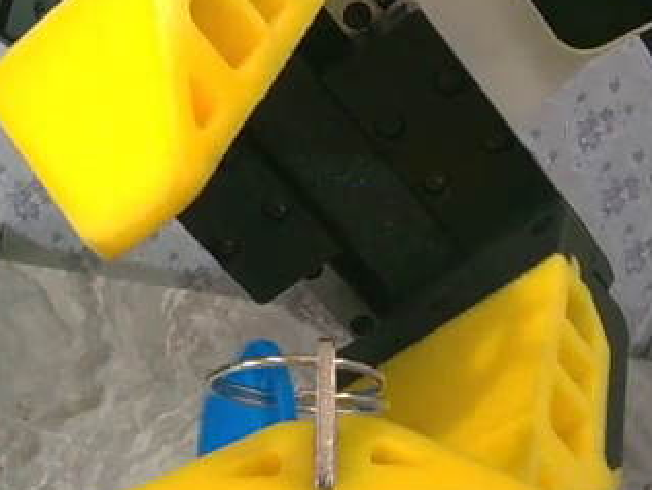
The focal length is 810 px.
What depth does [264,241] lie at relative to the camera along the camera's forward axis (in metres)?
0.17

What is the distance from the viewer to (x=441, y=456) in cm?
8.2

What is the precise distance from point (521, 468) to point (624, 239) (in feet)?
2.66

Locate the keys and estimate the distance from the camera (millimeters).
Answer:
(323,427), 82 millimeters

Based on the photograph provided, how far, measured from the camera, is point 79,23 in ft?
0.32

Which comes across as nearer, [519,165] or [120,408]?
[519,165]

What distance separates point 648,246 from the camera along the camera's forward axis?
88.3cm

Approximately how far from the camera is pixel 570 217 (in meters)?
0.17

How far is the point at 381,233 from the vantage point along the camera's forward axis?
175 millimetres

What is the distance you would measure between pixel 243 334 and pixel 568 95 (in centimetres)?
38.5

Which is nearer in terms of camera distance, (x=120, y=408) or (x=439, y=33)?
(x=439, y=33)

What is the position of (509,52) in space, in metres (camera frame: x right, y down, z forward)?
(0.037, -0.039, 0.162)

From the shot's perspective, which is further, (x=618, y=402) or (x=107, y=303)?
(x=107, y=303)

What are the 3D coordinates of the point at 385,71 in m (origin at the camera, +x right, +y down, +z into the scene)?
(0.012, -0.035, 0.158)

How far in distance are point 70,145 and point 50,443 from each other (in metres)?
0.54

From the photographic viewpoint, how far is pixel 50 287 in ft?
2.36

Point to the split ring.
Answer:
[297,379]

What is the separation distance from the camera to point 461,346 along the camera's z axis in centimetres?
15.4

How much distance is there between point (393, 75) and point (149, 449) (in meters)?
0.50
